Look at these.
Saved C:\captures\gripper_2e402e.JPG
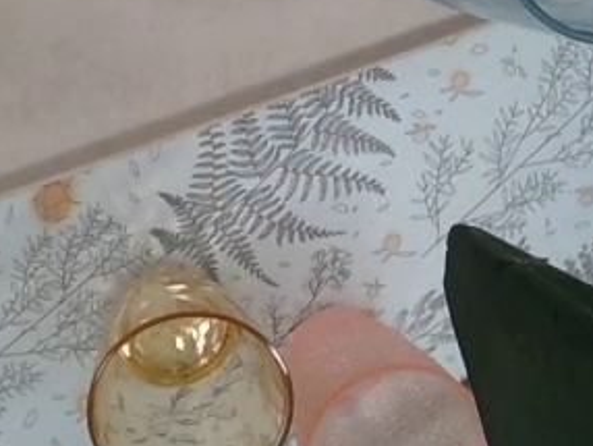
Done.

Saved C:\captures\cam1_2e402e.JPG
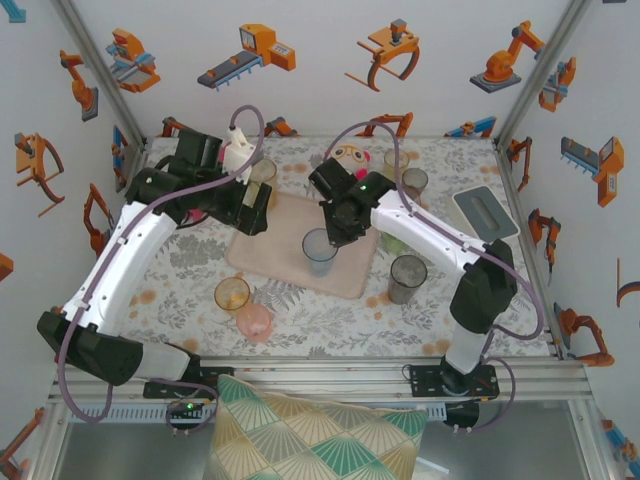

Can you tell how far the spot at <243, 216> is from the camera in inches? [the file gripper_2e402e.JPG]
~16.2in
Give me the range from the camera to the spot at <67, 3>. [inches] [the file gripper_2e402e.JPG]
~14.2in
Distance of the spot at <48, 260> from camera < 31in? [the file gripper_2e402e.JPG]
yes
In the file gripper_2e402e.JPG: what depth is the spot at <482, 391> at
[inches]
~5.4in
